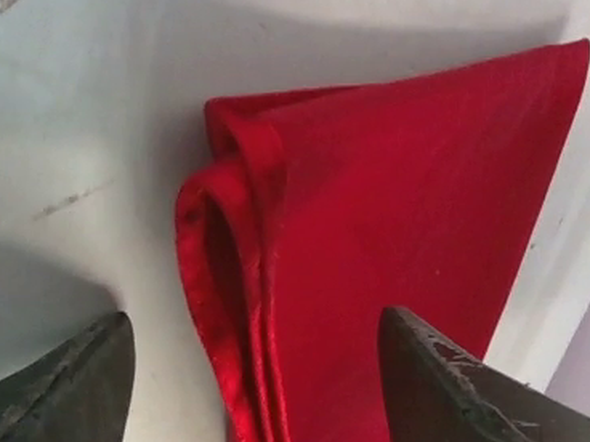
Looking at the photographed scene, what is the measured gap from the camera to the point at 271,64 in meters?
0.156

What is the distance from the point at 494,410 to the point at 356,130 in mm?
104

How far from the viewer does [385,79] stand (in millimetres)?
200

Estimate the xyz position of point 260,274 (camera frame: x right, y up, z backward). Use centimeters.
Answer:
(-0.8, -1.2, -14.8)

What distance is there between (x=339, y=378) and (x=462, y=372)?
14.6 cm

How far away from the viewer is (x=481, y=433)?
0.082 metres

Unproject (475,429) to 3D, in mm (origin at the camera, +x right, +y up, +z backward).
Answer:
(21, -25, -83)

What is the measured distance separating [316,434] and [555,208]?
247 mm

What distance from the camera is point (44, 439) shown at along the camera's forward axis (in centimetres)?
8.7

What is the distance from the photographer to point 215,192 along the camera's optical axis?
0.433 ft

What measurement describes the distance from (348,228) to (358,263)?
1.9 centimetres

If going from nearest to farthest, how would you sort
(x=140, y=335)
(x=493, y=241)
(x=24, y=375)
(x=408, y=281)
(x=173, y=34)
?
(x=24, y=375)
(x=173, y=34)
(x=140, y=335)
(x=408, y=281)
(x=493, y=241)

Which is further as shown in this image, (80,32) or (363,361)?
(363,361)

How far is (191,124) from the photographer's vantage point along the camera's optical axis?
0.467 ft

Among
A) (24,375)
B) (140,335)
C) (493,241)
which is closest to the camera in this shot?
(24,375)

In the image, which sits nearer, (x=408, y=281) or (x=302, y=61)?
(x=302, y=61)

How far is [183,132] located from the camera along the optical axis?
0.464 ft

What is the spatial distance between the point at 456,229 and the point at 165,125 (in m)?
0.160

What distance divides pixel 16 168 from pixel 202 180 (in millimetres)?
35

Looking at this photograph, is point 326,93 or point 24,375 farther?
point 326,93

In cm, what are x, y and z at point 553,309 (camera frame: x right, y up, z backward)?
(21.3, -7.4, -58.1)

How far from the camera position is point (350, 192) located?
7.59 inches

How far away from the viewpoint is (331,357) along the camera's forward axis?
0.232m
